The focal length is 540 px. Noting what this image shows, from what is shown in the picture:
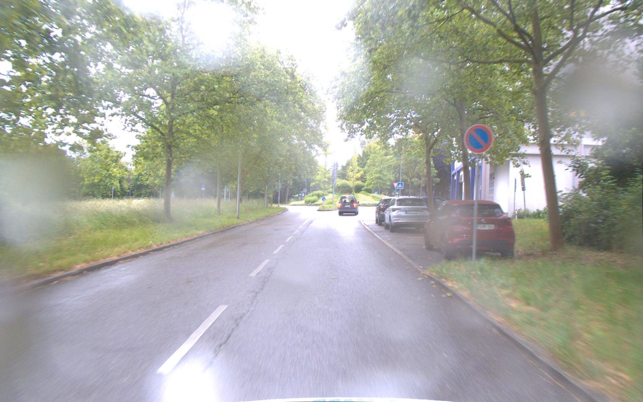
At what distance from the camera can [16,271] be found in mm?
9387

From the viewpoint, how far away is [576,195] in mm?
17683

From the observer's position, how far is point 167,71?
874 inches

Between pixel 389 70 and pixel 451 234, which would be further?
pixel 389 70

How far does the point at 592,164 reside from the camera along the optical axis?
22.7 meters

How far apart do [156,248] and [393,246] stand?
7.18 metres

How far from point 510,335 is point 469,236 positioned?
23.1 feet

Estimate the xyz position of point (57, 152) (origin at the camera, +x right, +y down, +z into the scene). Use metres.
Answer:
(-8.94, -1.42, 17.93)

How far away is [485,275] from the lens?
9.26 m

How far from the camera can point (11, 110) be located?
8.54 m

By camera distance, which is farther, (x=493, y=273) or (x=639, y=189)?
(x=639, y=189)

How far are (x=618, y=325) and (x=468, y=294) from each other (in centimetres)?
263

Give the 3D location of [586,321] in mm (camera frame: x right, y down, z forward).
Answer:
(2909, 1320, 6058)

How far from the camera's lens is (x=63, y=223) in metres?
16.9

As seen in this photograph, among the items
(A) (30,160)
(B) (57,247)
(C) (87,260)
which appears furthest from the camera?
(A) (30,160)

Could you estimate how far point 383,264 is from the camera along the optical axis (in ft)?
40.7

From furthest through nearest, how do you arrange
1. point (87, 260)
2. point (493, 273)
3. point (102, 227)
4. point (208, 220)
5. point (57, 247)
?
point (208, 220) > point (102, 227) > point (57, 247) > point (87, 260) > point (493, 273)

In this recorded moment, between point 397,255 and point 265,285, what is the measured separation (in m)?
5.77

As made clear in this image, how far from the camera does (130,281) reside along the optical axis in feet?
32.4

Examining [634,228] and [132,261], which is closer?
[132,261]

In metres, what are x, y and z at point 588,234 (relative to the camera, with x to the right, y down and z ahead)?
(8.61, 1.15, 17.80)

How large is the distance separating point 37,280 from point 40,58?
255 inches

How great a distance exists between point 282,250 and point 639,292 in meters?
10.3
